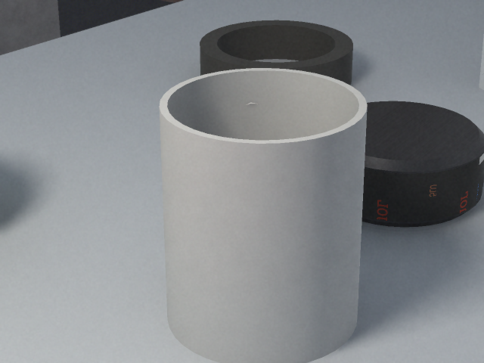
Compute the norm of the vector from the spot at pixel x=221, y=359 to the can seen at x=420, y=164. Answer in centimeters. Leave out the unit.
14.8
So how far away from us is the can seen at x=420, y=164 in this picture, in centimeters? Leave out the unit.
52.0
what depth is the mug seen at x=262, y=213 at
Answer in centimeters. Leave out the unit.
40.1
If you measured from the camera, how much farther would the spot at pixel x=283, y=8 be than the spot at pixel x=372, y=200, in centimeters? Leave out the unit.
33.9
